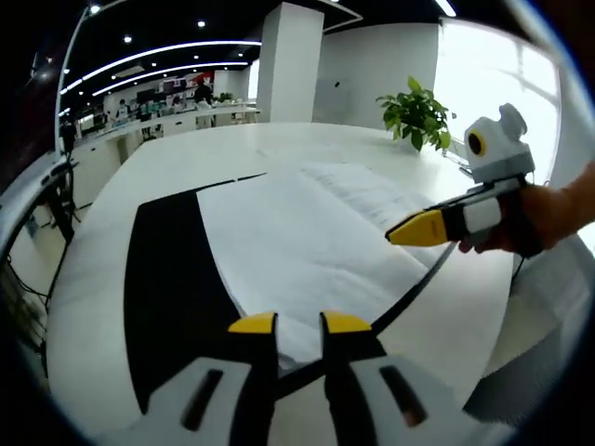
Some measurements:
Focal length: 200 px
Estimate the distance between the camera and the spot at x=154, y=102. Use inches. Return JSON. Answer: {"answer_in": 125.7}
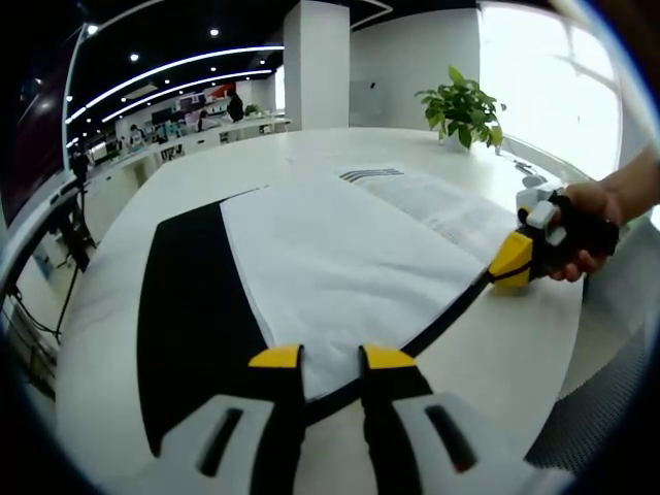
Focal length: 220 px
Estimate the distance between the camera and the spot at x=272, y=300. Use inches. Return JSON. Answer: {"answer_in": 6.1}
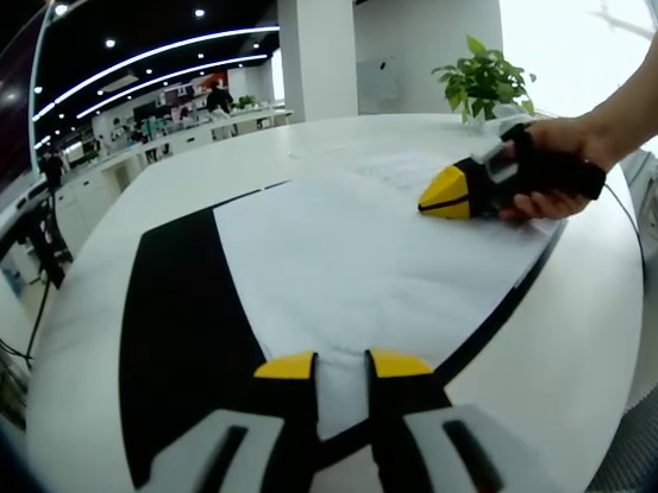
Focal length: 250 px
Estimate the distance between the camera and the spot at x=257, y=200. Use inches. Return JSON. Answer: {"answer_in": 12.0}
